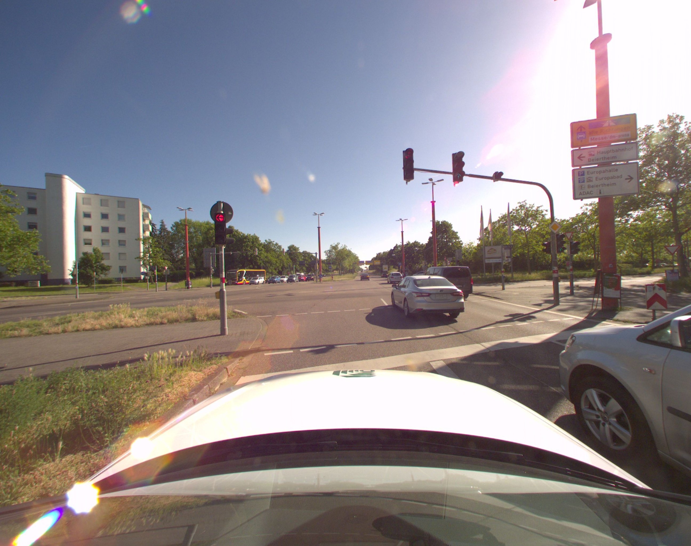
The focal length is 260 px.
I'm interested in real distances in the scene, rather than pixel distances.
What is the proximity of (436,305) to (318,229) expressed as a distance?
42316 millimetres

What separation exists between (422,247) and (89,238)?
76532 mm

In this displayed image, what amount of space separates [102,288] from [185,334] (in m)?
52.2

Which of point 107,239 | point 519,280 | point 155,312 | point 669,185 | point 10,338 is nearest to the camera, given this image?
point 10,338

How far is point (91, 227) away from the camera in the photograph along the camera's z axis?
5310cm

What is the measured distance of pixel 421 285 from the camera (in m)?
8.27

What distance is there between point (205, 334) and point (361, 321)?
14.9ft

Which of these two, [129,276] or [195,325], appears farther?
[129,276]

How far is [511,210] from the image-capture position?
3365 cm

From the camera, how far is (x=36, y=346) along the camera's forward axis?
632cm

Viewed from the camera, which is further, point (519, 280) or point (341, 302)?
point (519, 280)

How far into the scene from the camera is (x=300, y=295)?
1875cm

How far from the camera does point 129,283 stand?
52.1m

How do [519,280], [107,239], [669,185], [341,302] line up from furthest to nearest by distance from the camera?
[107,239], [519,280], [669,185], [341,302]

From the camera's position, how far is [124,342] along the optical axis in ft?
20.9

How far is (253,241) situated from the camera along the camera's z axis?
65.5 m

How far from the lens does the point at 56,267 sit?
47.5 metres

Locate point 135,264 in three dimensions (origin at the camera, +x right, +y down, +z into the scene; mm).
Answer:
(-46994, -1451, 56545)

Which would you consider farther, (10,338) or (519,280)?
(519,280)

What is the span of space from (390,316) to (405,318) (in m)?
0.57

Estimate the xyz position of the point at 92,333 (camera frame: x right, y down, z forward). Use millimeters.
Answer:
(-7674, 1807, 7687)

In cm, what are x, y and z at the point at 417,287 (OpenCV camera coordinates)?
(218, 51, 840)

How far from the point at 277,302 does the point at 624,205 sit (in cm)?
3118
